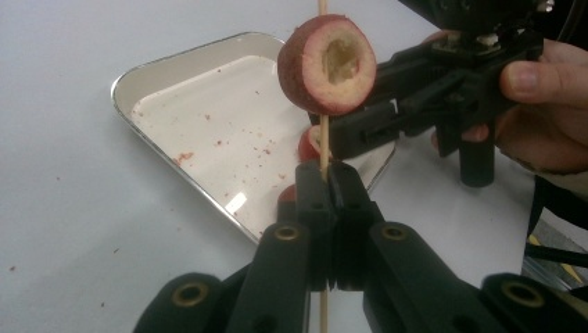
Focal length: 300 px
The front-to-back separation from pixel (309, 85) back to pixel (407, 43) is 0.319 metres.
distance from pixel (309, 85) to pixel (337, 36) is roughly 0.016 metres
The distance from the camera to pixel (182, 139) comes out to 0.179 metres.
Of pixel (423, 258) and pixel (337, 36), the shallower in depth is pixel (423, 258).
Depth comparison of pixel (244, 90) and pixel (85, 212): the farther is pixel (244, 90).
